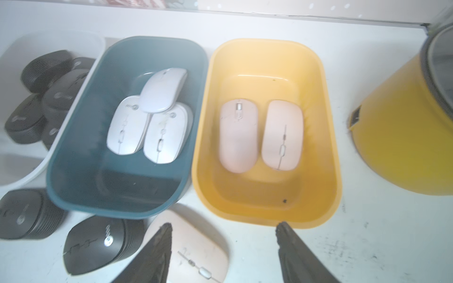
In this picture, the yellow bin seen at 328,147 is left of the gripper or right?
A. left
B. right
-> B.
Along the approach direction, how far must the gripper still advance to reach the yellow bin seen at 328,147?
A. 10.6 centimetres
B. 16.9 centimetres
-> A.
